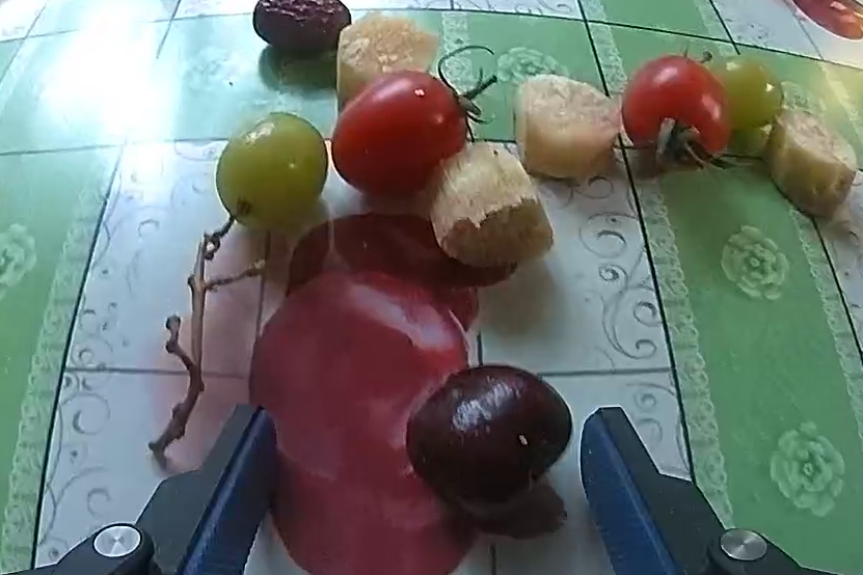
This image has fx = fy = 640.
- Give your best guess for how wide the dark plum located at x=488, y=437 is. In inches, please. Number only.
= 1.1
